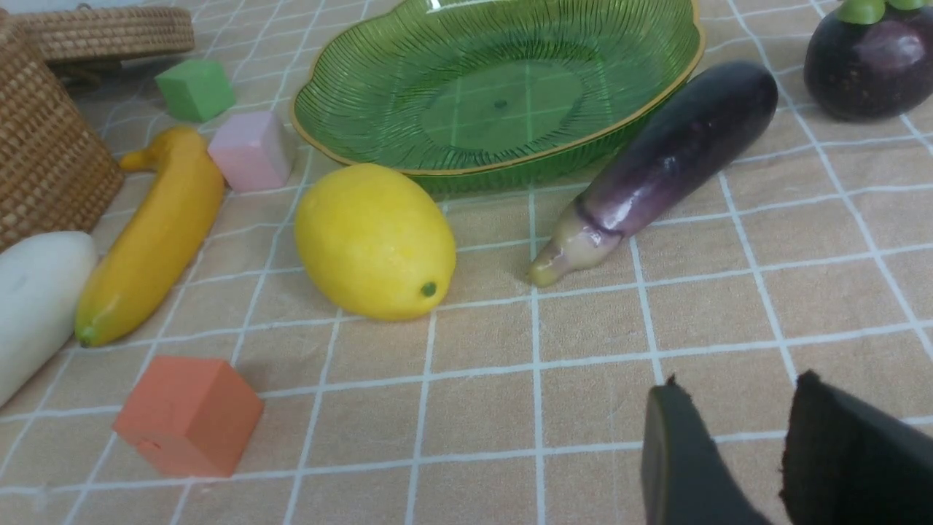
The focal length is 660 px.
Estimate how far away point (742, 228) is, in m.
0.306
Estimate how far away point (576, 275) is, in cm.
30.9
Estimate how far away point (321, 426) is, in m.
0.279
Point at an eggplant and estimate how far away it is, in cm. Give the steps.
Position in the image: (678, 157)
Edge pixels: (534, 279), (767, 71)
Span in pixels = sqrt((767 - 534)**2 + (279 - 71)**2) = 312 px
Physical span ~ 15.5 cm
Distance from the camera = focal length * physical span / span in pixels = 660 * 15.5 / 312 = 32.8 cm
